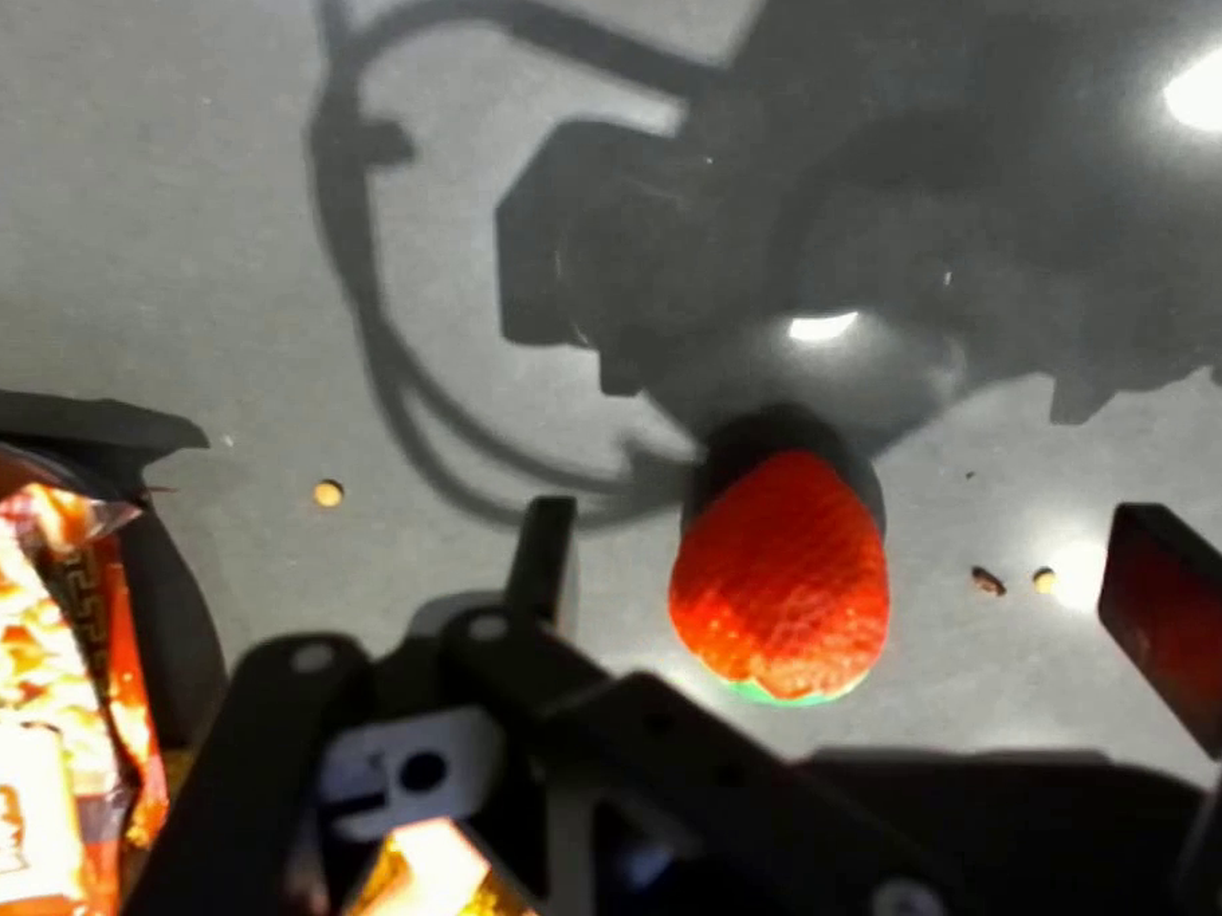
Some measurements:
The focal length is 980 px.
1. Does a 0.1 m opening suffice to grasp the red strawberry @ <784, 581> across its width? Return JSON.
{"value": true}
2. What's the distance to the red strawberry @ <784, 581> from the camera position? [m] Return JSON.
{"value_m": 0.184}
